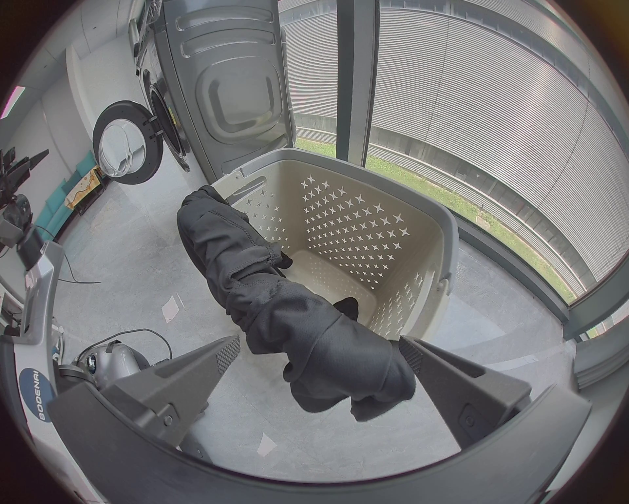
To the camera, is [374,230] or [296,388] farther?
[374,230]

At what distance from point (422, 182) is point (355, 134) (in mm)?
363

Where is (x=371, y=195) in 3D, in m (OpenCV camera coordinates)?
(0.099, -0.099, 0.282)

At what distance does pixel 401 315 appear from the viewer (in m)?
0.221

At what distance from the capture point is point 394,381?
0.094 metres

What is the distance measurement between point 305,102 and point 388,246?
0.908m

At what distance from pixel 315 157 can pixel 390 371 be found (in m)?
0.341

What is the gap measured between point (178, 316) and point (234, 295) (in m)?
0.512

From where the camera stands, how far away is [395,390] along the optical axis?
3.64 inches

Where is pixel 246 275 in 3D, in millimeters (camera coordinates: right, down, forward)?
(-76, 25, 180)

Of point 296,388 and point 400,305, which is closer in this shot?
point 296,388

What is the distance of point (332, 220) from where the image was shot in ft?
1.302

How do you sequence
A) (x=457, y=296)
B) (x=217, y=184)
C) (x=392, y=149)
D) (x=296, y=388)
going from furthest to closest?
(x=392, y=149), (x=457, y=296), (x=217, y=184), (x=296, y=388)

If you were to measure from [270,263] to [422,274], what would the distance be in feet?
0.717

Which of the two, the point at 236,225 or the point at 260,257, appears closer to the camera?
the point at 260,257

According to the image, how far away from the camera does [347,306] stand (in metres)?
0.440

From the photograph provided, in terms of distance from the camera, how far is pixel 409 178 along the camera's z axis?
687mm

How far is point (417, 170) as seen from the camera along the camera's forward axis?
638 mm

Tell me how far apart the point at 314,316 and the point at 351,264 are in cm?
34.1

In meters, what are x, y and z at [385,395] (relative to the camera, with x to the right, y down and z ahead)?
(0.051, 0.104, 0.096)

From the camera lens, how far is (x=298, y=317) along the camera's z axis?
0.451 ft

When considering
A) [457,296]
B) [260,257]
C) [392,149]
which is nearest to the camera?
[260,257]

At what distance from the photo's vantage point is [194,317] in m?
0.467
